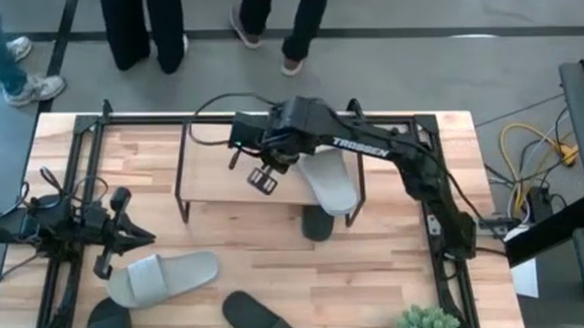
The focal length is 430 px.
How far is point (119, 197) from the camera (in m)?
0.886
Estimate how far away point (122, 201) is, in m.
0.882
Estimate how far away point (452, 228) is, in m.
0.882
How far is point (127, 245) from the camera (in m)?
0.878
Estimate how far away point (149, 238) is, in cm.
88.1
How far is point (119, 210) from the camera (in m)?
0.899
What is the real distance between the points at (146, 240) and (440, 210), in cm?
58.2
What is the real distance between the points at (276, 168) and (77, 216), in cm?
41.7
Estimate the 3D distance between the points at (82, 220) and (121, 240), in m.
0.091
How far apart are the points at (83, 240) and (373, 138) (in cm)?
58.9
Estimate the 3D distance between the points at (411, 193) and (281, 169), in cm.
24.9
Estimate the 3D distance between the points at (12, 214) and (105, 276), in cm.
23.5
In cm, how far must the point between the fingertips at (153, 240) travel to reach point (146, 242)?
1.4
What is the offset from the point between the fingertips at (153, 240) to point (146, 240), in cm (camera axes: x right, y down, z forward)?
-1.2, -0.1, -0.9
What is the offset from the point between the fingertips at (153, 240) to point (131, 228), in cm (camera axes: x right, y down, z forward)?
-4.3, -2.5, -0.5
